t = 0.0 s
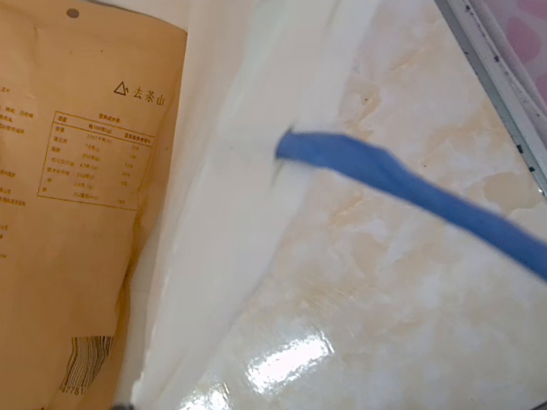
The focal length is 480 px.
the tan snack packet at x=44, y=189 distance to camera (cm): 24.4
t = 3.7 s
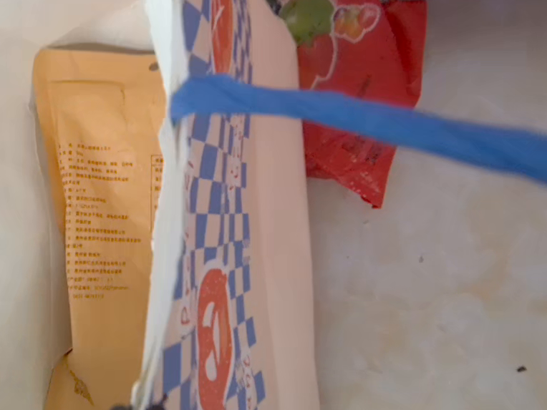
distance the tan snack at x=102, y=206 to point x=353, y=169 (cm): 16.3
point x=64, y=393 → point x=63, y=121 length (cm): 15.8
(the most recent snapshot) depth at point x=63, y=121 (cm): 28.7
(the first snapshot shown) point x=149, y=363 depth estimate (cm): 8.9
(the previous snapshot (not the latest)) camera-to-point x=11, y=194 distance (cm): 23.1
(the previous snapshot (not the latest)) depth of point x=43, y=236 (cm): 24.9
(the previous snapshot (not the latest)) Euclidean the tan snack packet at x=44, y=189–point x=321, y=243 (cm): 18.9
